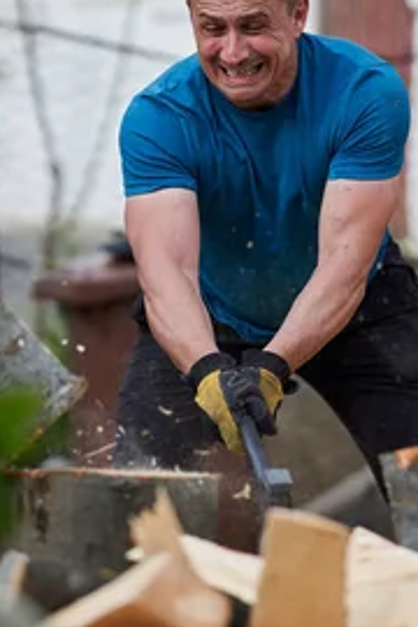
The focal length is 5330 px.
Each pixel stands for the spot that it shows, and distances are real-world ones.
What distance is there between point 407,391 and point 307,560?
5618 mm

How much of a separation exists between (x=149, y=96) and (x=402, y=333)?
3.00ft

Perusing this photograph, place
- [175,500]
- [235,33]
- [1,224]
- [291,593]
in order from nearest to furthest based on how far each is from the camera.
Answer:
[291,593] → [175,500] → [235,33] → [1,224]

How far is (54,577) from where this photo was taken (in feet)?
22.0

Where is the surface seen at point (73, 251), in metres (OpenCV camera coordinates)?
(-0.60, -0.27, 23.63)

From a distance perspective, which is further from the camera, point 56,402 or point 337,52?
point 337,52

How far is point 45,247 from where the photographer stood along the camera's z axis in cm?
2145

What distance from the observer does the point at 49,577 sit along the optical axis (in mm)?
6679

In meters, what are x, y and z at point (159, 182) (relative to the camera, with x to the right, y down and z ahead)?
(-0.11, -0.28, 11.57)

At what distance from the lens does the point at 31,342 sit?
1009cm

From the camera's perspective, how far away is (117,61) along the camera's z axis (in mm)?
26534

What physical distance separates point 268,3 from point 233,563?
4.47 metres

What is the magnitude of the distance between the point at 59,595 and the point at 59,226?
56.5ft

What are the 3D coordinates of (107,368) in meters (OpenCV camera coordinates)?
(-0.32, 0.17, 16.63)

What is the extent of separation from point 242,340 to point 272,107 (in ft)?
2.18

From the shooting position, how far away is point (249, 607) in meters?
6.71

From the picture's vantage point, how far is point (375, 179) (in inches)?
451

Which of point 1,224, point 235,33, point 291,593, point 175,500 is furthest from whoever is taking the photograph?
point 1,224

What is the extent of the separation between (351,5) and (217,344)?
43.6 feet

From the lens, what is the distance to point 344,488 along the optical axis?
17.0 m

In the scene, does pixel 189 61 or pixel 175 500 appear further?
pixel 189 61

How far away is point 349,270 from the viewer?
11313mm

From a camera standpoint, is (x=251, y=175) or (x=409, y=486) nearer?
(x=409, y=486)
